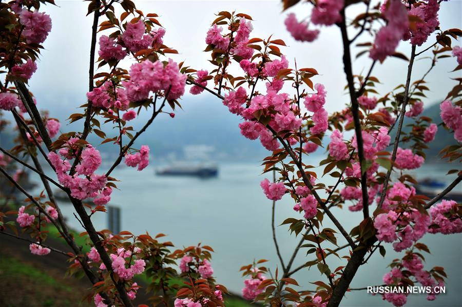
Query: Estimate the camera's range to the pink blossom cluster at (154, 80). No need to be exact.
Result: Approximately 90 cm.
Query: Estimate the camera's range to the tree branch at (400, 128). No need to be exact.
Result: Approximately 109 cm.
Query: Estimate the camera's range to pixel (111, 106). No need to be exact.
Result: Approximately 111 cm.
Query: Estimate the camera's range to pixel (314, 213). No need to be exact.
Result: Approximately 104 cm.
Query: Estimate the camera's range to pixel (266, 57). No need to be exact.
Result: Approximately 104 cm.
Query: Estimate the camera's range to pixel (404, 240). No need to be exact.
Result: Approximately 100 cm.
